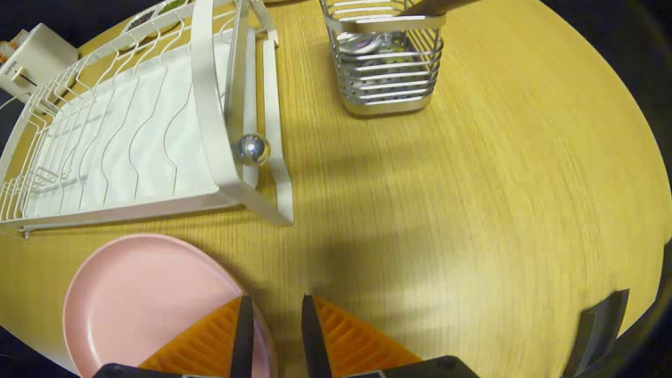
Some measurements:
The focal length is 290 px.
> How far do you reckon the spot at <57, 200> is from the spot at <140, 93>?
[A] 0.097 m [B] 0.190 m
[B]
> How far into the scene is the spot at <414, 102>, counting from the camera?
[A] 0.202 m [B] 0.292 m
[A]
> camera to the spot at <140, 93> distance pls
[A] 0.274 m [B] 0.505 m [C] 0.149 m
[A]
